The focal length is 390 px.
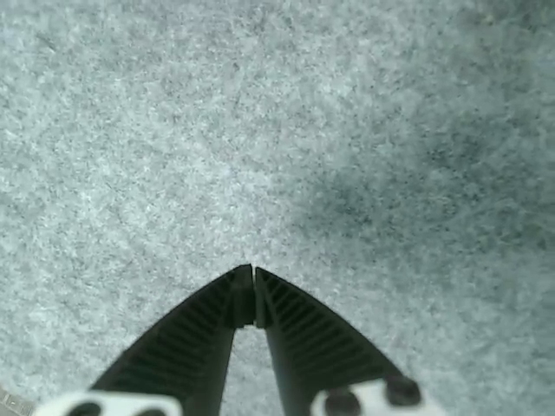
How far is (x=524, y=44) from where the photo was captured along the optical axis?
0.133m

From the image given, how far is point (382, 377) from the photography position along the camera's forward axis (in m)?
0.081

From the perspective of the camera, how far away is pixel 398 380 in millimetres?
79

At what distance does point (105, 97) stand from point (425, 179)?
12.7 cm

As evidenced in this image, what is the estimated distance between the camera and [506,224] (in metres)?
0.147

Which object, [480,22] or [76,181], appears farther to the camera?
[76,181]

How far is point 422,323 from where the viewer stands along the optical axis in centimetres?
16.0

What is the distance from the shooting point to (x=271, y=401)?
6.98 inches

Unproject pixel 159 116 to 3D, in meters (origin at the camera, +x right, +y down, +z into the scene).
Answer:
(-0.046, -0.036, 0.153)

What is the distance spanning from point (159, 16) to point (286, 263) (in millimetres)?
106

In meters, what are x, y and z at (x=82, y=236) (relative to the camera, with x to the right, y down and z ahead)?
(-0.083, 0.012, 0.169)

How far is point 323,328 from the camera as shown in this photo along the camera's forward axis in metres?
0.100

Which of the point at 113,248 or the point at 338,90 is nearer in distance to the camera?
the point at 338,90

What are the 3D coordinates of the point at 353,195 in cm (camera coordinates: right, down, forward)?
(3.0, -0.5, 15.1)

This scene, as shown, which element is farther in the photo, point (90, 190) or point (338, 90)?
point (90, 190)

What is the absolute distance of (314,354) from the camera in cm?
9.1

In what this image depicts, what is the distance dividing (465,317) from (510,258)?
2.9cm

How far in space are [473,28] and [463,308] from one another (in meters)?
0.104

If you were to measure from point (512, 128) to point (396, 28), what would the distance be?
0.054m

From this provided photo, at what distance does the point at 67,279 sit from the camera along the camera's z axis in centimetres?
17.5

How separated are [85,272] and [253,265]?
0.075 metres
